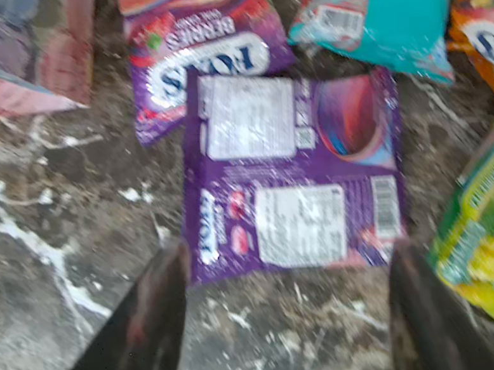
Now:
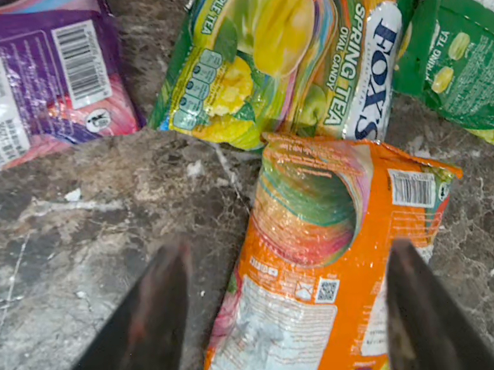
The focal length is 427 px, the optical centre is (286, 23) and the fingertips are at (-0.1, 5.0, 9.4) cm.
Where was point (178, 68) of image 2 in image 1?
[448, 229]
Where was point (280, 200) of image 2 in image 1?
out of view
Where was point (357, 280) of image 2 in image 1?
out of view
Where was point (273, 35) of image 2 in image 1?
out of view
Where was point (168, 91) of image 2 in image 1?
[439, 245]
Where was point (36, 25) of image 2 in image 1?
[364, 173]
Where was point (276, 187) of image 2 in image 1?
out of view
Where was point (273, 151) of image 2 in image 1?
out of view
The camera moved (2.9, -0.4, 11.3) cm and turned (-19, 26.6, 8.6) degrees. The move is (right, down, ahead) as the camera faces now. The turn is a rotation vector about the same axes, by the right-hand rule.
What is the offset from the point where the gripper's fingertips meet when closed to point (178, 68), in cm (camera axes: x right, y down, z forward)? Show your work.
Match in image 1: (448, 229)
Lens distortion: small
With the camera's turn undone = (448, 229) rotated by (19, -26.6, -8.6) degrees = (251, 56)
Shift in x = 251 - 178 = 73 px
Pixels from centre = 251 - 286 = -35 px
Depth = (focal length · move right - pixels from centre · move ahead) / shift = (427 · 2.9 - (-35) · 11.3) / 73 = (1238.3 - (-395.5)) / 73 = 1633.8 / 73 = 22.4 cm
Right of the camera ≈ -5.7 cm
Down from the camera ≈ 2.2 cm
From the fingertips = (right, down, depth) - fingertips = (-5.7, 2.2, 22.4) - (-0.1, 5.0, 9.4) = (-5.6, -2.8, 13.0) cm
Between the fingers? no
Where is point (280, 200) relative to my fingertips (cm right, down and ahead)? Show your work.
Match in image 1: out of view, so can't triangulate
Estimated depth ≈ 21.5 cm
Right of the camera ≈ -0.3 cm
Down from the camera ≈ 8.3 cm
From the fingertips = (right, down, depth) - fingertips = (-0.3, 8.3, 21.5) - (-0.1, 5.0, 9.4) = (-0.2, 3.3, 12.1) cm
Between the fingers? no
